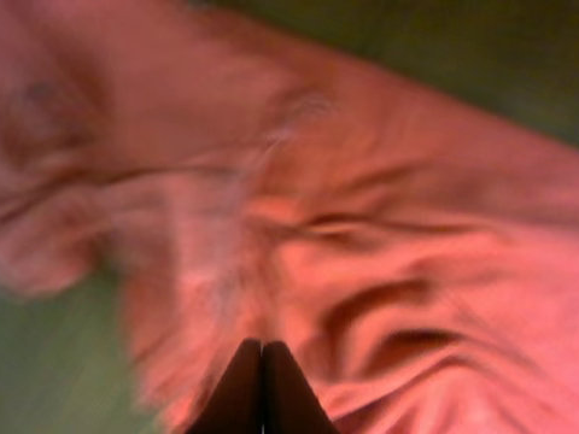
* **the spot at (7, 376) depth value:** 270 millimeters
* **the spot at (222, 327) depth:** 239 millimeters
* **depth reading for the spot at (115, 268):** 250 millimeters
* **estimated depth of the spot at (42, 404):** 266 millimeters
